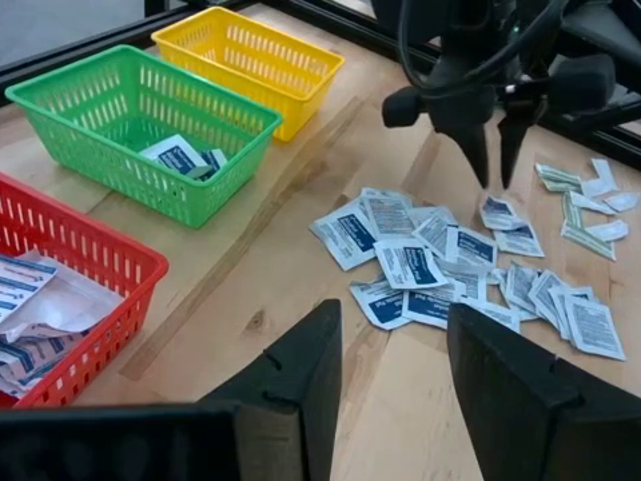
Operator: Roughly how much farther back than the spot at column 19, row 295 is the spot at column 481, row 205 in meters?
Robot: 0.19 m
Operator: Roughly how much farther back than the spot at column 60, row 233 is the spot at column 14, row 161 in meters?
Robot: 0.09 m
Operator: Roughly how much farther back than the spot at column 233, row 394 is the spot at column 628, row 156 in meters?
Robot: 0.50 m
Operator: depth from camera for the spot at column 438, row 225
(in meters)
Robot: 0.38 m
